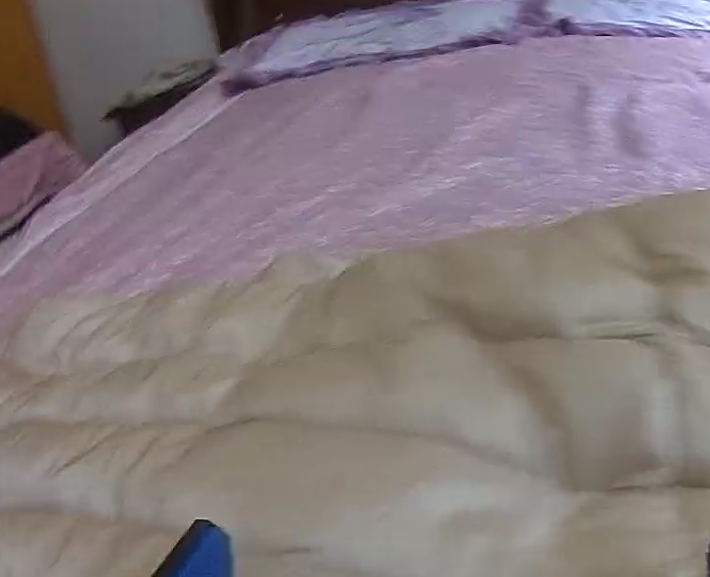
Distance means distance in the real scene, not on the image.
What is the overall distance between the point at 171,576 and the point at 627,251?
0.17 metres

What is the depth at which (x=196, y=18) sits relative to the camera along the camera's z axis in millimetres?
1979

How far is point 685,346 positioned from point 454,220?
28.5 cm

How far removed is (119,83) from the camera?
2.21m

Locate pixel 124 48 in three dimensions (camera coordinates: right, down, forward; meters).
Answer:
(-0.928, -0.946, 2.123)

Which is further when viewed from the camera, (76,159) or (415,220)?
(76,159)

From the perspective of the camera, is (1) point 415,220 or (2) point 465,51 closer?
(1) point 415,220

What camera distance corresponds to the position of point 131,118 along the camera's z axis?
5.960ft

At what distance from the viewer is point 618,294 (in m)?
0.18

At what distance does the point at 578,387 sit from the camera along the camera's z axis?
0.16m

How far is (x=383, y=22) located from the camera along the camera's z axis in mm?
1431

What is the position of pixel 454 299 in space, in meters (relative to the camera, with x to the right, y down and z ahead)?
(0.034, 0.004, 0.204)

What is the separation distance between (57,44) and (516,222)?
2483 mm

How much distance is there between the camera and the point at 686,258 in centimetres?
18.3

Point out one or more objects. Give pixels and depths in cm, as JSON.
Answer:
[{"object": "pink floral bedspread", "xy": [568, 153], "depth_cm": 51.0}]

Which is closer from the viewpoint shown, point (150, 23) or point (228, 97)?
point (228, 97)

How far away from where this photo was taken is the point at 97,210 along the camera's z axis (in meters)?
0.82

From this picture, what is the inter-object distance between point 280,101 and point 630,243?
99.0 centimetres
